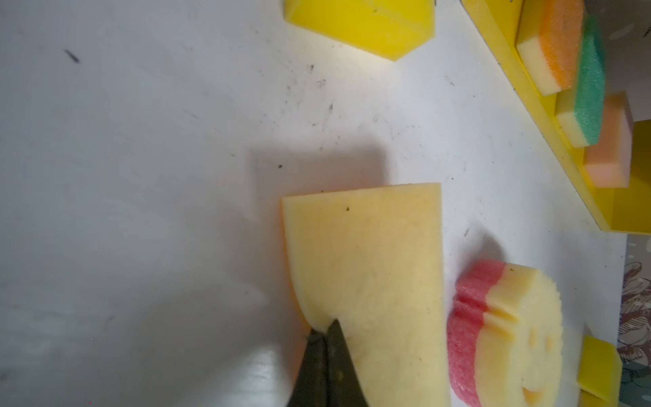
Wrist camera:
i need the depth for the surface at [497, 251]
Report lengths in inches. approximately 7.9 in
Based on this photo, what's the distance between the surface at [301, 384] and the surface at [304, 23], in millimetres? approximately 126 mm
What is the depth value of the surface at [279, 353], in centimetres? approximately 10.0 cm
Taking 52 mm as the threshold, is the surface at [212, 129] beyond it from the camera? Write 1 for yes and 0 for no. 1
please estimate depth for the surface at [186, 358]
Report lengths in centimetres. approximately 8.2 cm
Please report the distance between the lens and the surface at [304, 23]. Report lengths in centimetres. approximately 10.1 cm
